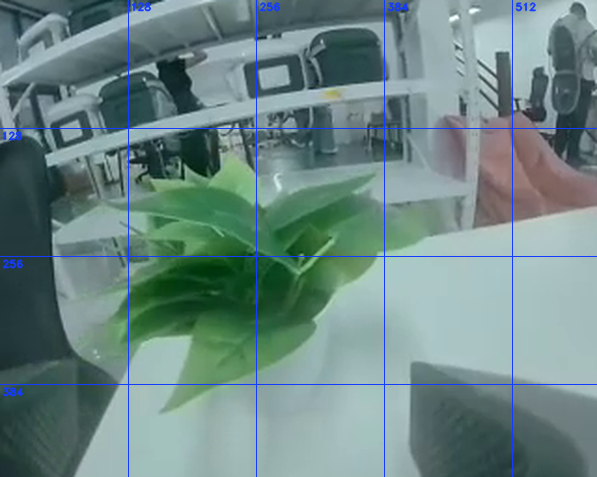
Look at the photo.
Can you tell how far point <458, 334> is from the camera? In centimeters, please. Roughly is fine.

The z-distance from the camera to point <458, 334> is 25 centimeters.

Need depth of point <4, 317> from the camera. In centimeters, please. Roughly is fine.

The camera sees point <4, 317> at a depth of 34 centimeters.

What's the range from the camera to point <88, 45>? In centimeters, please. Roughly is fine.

The camera sees point <88, 45> at a depth of 73 centimeters.

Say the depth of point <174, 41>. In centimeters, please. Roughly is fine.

The depth of point <174, 41> is 109 centimeters.

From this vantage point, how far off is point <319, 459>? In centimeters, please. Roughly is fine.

The estimated depth of point <319, 459> from the camera is 16 centimeters.

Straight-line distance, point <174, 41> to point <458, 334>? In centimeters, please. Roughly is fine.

The segment joining point <174, 41> and point <458, 334> has a length of 151 centimeters.

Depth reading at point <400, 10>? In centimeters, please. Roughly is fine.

Relative to the camera, point <400, 10> sits at a depth of 120 centimeters.

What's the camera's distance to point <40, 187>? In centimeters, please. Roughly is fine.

The camera depth at point <40, 187> is 33 centimeters.

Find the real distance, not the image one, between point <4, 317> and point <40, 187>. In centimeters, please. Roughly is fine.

The Euclidean distance from point <4, 317> to point <40, 187> measures 28 centimeters.

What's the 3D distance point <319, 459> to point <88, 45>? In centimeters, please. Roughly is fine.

The estimated distance from point <88, 45> to point <319, 459> is 130 centimeters.

